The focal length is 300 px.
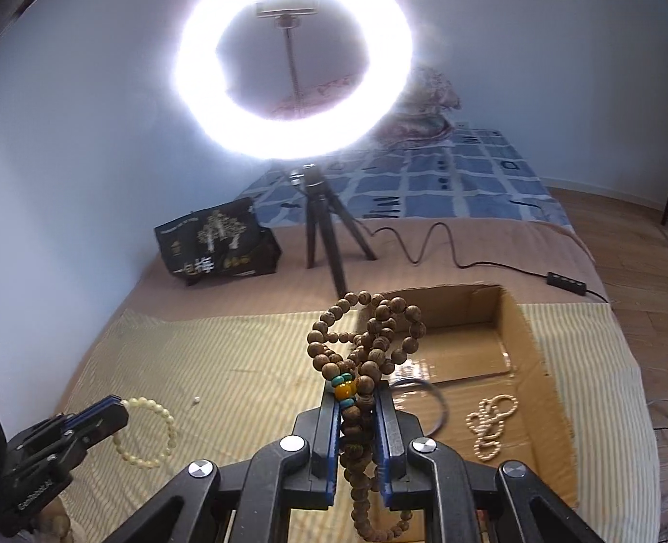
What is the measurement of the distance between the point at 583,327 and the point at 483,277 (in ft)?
0.559

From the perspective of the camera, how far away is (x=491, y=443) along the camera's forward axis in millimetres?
214

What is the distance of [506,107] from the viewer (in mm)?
1179

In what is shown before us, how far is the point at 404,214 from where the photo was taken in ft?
2.059

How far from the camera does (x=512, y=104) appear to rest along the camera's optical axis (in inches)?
45.44

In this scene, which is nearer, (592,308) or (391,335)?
(391,335)

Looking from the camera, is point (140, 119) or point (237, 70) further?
point (237, 70)

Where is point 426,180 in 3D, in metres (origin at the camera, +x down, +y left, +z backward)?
(-0.258, -0.251, -0.773)

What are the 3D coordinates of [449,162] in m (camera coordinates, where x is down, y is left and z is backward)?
(-0.361, -0.365, -0.867)

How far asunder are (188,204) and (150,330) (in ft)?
1.563

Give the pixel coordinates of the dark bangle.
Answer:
(439, 404)

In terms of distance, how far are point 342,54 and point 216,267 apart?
4.202 feet

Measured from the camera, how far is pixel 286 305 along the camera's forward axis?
0.455 meters

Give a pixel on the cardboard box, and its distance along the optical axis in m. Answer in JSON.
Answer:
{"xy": [533, 360], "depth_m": 0.229}

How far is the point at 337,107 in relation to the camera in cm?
30.4

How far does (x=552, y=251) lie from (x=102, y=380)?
2.765 ft

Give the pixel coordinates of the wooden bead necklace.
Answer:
[366,336]

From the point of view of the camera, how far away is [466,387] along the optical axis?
0.272 meters

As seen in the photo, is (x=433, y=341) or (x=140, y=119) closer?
(x=433, y=341)

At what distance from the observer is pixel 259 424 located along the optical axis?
0.296m
